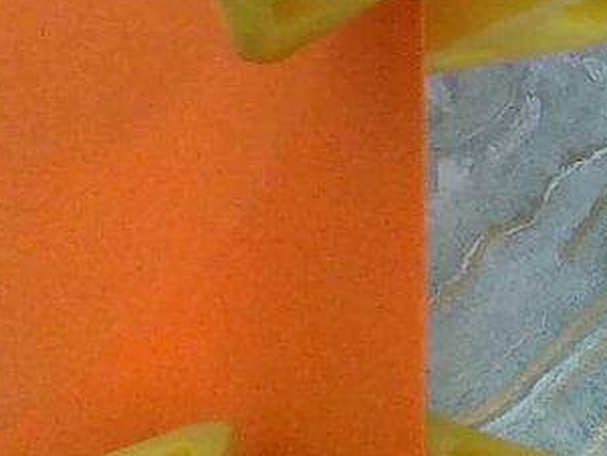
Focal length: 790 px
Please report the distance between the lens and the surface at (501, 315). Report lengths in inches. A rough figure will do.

Maybe 5 in.

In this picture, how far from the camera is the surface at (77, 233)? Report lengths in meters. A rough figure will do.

The depth is 0.11 m.

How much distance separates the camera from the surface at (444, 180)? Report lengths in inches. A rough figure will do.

It's roughly 5 in from the lens.

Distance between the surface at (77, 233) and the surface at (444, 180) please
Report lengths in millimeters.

They're about 56 mm apart.

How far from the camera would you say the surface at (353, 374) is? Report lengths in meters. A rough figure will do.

About 0.09 m from the camera.

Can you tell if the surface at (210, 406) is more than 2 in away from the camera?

Yes

